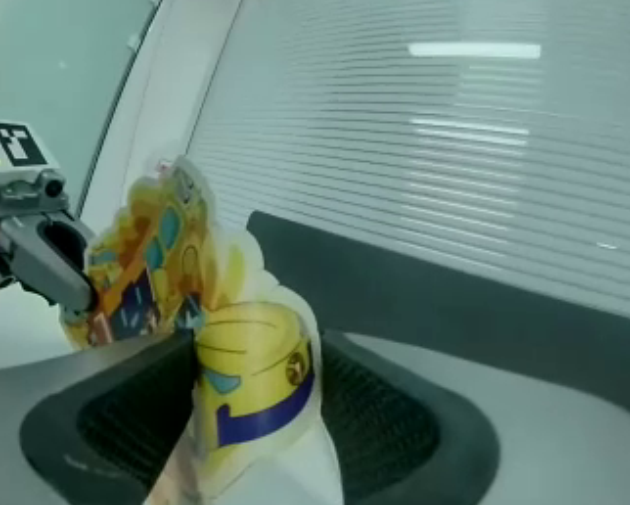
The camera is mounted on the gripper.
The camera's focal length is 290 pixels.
Input: How far is the spot at pixel 245,12 from me, looking through this camera? Roughly is fine. Don't use digits.
Output: eighty centimetres
Input: Estimate how far from the lens the spot at pixel 456,269 is. Roughly is fine. Don't use digits.
Output: forty-seven centimetres
Input: Camera-to-spot at pixel 325,114 range? Roughly is fine. Don't use digits.
Output: sixty-five centimetres
Input: depth check: the spot at pixel 108,20 beyond the spot at pixel 120,370? Write 1 for yes and 0 for no.
Output: 1
Input: Where along the depth axis is the spot at pixel 102,96, counting from the camera? Roughly is fine. Don't use digits.
Output: one hundred twenty-one centimetres
Input: How much distance separates the camera from the spot at pixel 425,116? Roughly is fine. Don't use digits.
Output: fifty-four centimetres
